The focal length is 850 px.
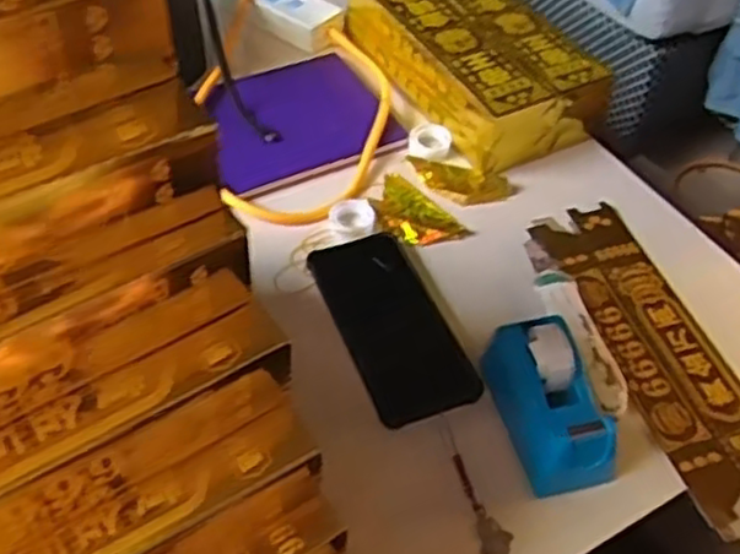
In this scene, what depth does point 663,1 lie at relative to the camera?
4.215 feet

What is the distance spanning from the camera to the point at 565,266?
681mm

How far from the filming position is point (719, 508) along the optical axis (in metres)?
0.55

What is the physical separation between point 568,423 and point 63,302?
1.117 feet

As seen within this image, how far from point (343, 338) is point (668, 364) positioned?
0.782 feet

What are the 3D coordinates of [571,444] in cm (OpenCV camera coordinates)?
(12.3, 10.2, 52.0)

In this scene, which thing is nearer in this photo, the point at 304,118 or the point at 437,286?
the point at 437,286

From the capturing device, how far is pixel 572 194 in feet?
2.44

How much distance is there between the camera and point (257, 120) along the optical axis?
77.6 centimetres

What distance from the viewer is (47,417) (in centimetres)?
31.9

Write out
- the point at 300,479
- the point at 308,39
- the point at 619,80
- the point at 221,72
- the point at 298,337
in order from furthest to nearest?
1. the point at 619,80
2. the point at 308,39
3. the point at 221,72
4. the point at 298,337
5. the point at 300,479

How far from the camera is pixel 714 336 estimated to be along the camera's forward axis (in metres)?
0.67

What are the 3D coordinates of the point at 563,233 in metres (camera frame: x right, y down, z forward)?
(0.163, -0.037, 0.715)

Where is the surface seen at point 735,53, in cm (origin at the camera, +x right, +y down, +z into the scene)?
(61.6, -37.7, 142.3)

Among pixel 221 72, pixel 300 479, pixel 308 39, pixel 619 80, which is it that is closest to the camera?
pixel 300 479

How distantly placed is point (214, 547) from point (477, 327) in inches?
12.01

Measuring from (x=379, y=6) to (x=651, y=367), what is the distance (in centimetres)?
42.5

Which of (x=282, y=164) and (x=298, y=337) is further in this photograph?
(x=282, y=164)

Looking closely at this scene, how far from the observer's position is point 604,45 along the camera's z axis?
1460 millimetres

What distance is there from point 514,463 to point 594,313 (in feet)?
0.49

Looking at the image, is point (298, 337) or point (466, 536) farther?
point (298, 337)

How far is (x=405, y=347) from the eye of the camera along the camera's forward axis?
612mm

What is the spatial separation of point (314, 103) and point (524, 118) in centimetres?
19.9
